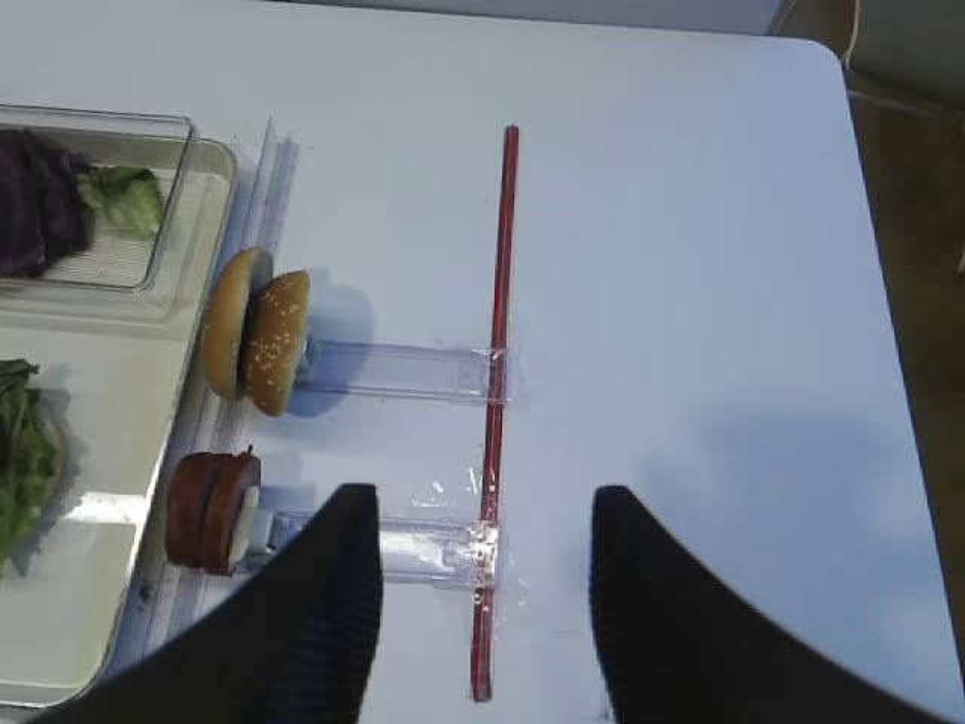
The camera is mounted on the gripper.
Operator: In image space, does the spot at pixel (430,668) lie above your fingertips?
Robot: no
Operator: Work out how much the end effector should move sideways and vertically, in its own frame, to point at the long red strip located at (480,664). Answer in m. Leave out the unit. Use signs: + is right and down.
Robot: -0.002, 0.243
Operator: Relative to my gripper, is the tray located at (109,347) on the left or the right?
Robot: left
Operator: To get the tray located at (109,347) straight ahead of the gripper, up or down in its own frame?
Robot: down
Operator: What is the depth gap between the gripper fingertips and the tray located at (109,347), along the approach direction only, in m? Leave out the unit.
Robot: 0.345
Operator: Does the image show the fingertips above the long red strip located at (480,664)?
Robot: yes
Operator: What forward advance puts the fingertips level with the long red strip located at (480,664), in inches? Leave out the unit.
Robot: 8.4
